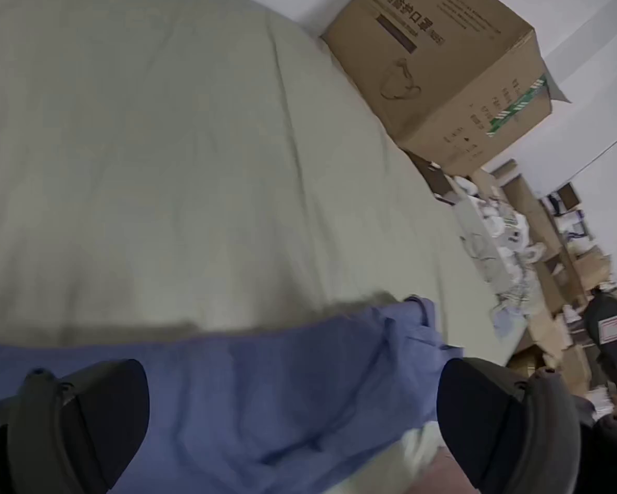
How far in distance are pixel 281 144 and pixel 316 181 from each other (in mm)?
68

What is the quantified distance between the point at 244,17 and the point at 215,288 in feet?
2.264

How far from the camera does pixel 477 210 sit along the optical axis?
751 millimetres

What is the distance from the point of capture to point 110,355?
0.142 m

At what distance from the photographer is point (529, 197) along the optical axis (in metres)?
1.405

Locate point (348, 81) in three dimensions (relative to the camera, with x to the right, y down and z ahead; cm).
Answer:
(12.5, -48.6, 78.3)

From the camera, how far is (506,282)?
2.232 feet

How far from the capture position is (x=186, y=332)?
19.1 centimetres

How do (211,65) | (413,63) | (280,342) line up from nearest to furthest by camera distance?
1. (280,342)
2. (211,65)
3. (413,63)

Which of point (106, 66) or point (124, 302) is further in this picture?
point (106, 66)

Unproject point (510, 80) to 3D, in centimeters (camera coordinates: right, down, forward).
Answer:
(54.3, -42.7, 58.5)

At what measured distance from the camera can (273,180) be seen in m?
0.328

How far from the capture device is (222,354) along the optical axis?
0.191 meters

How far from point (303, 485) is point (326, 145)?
44.3 centimetres

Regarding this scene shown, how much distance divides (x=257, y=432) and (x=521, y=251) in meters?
0.977

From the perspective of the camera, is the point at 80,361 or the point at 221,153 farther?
the point at 221,153

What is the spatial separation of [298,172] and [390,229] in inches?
7.13

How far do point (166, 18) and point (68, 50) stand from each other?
22.4 centimetres

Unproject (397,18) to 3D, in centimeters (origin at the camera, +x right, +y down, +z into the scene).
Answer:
(28.3, -69.1, 70.1)

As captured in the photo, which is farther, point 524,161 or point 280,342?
point 524,161

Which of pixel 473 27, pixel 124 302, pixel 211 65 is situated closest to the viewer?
pixel 124 302

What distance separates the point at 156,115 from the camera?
0.853 ft

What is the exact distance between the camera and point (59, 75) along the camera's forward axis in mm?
194
